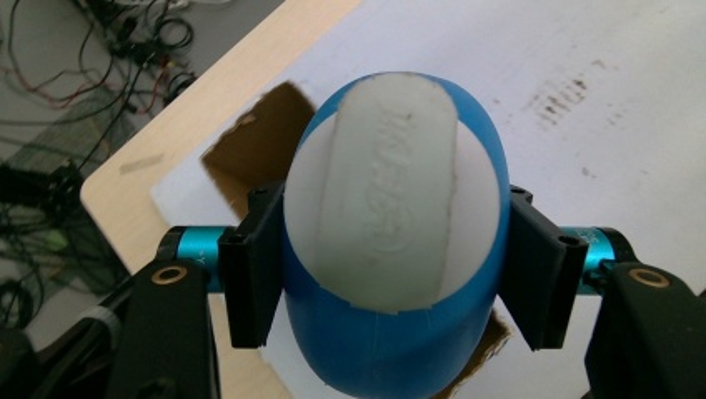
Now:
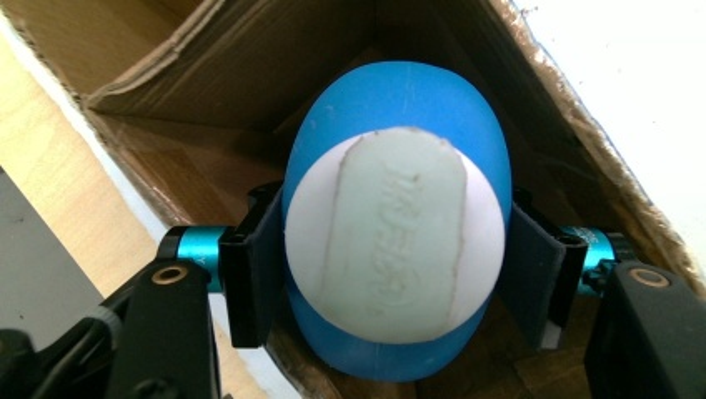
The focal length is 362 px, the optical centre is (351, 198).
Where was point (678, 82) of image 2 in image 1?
[544, 206]
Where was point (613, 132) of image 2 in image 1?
hidden
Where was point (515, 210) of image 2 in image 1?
on the gripper
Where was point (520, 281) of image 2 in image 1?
on the gripper
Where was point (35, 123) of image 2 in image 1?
hidden
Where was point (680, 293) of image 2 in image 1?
on the gripper
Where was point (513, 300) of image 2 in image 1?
on the gripper
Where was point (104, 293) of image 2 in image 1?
hidden
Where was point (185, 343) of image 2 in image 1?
on the gripper
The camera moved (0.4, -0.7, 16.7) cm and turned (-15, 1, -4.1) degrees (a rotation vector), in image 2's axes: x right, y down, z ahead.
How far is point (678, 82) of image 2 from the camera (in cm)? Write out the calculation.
In image 1: (544, 206)
Lens distortion: small
Corrected for the turn = (544, 206) rotated by (15, -1, 4.1) degrees = (543, 124)
Parallax in x = 543 - 678 = -135 px
Pixels from centre = 543 - 351 = 192 px
Depth = (focal length * move right - pixels from centre * move ahead) / parallax = (362 * 0.4 - 192 * 16.7) / (-135) = (144.8 - 3206.4) / (-135) = -3061.6 / (-135) = 22.7 cm
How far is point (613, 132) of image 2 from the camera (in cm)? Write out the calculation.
In image 1: hidden, so can't triangulate
Depth by eye: about 23.0 cm
